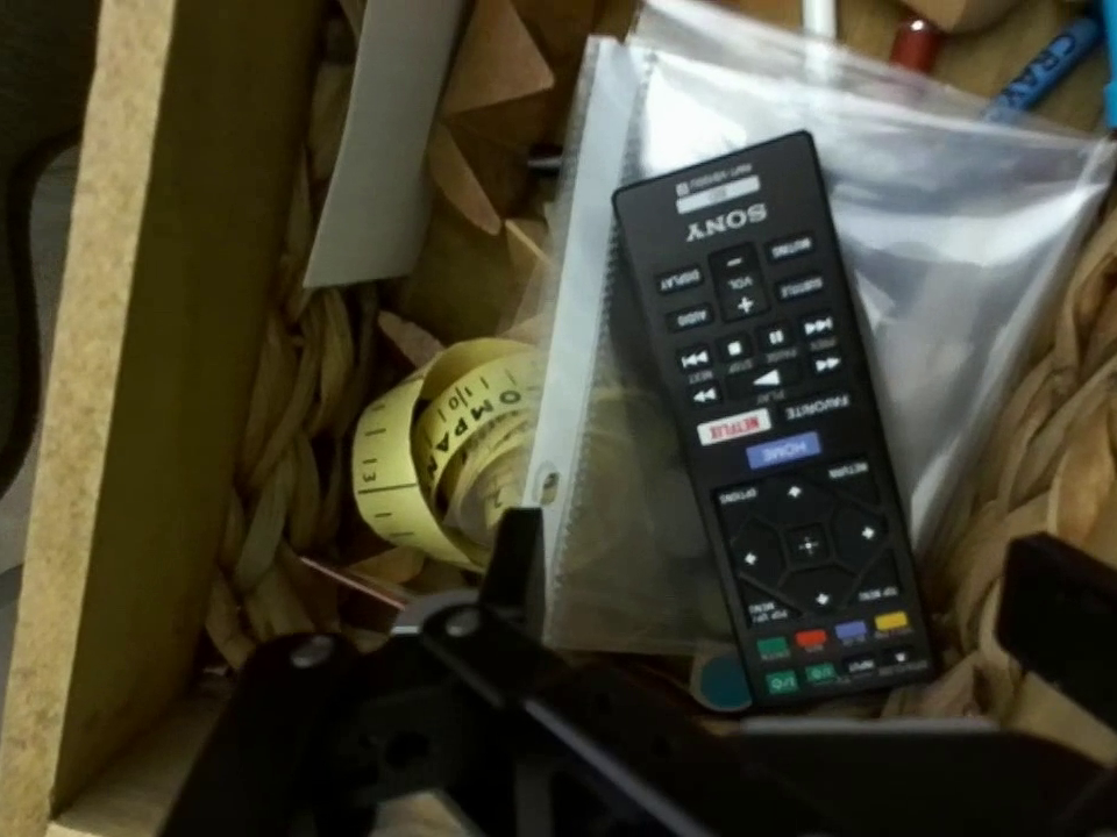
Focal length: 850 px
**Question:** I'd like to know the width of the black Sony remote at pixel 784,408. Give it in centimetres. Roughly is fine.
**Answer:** 4 cm

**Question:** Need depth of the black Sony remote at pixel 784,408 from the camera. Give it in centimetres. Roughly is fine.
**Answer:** 19 cm

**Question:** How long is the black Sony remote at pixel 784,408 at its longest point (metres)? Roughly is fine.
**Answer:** 0.12 m

